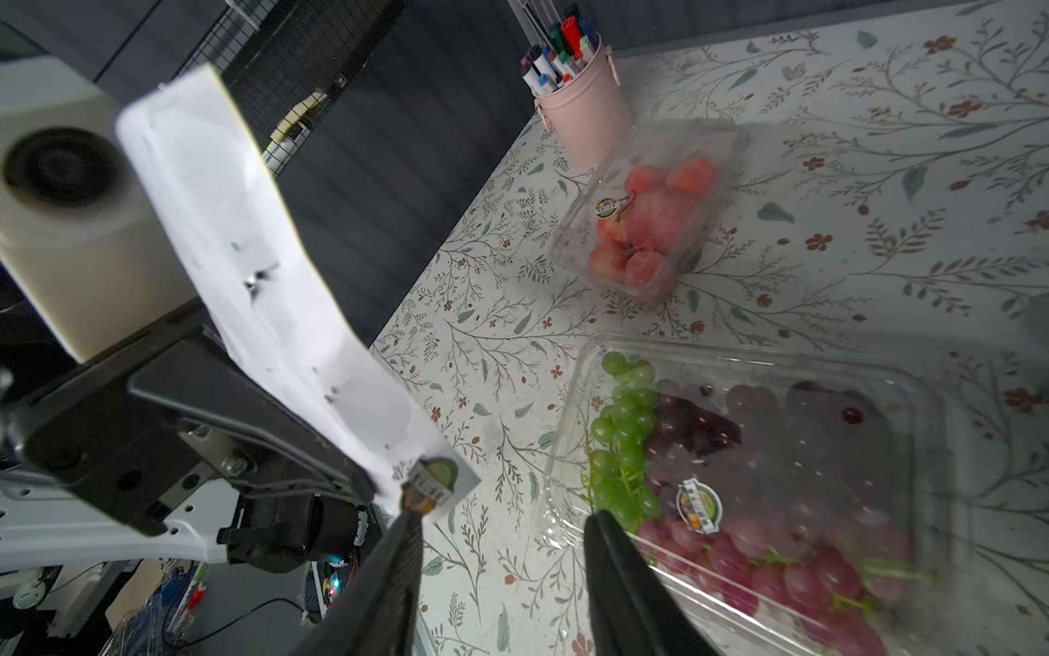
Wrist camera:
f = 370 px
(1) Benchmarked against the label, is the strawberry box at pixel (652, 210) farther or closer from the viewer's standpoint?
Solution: farther
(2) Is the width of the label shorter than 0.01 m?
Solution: no
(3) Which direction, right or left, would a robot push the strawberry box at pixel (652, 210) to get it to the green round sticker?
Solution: left
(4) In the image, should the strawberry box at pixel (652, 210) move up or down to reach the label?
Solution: down
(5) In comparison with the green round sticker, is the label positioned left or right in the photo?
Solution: right
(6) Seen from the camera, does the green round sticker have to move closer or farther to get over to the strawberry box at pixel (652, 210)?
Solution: farther
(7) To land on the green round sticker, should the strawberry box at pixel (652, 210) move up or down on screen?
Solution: down
